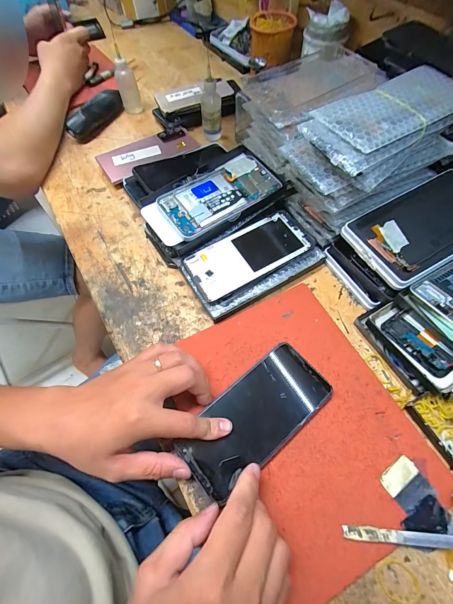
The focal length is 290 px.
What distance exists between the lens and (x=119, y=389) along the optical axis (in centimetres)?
25.4

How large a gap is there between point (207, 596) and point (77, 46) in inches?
31.11

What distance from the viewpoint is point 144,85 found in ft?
1.972

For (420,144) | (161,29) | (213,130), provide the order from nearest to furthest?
(420,144)
(213,130)
(161,29)

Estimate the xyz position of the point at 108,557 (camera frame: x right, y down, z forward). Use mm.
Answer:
(-120, 261, 297)

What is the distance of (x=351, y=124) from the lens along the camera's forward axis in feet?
0.947

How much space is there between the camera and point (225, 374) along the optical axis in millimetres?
312

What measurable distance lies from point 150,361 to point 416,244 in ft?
1.039

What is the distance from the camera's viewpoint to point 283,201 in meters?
0.420

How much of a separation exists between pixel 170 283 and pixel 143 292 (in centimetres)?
3.5

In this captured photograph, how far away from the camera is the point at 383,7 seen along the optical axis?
39.7 centimetres

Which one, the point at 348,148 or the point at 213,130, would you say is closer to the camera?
the point at 348,148

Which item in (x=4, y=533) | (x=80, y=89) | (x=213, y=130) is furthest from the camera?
(x=80, y=89)

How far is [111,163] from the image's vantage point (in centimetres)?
46.2

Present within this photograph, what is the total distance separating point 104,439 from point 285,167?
14.16 inches

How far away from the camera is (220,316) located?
0.339 meters

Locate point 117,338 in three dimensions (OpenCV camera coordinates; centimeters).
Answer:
(-12.7, 4.3, 33.9)

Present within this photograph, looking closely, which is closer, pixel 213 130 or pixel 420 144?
pixel 420 144

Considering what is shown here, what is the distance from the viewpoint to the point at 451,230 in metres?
0.334

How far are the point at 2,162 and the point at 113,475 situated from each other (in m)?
0.441

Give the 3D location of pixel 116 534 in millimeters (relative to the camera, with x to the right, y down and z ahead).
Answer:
(-123, 261, 326)

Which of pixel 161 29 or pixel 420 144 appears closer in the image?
pixel 420 144

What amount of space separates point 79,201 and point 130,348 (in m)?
0.265
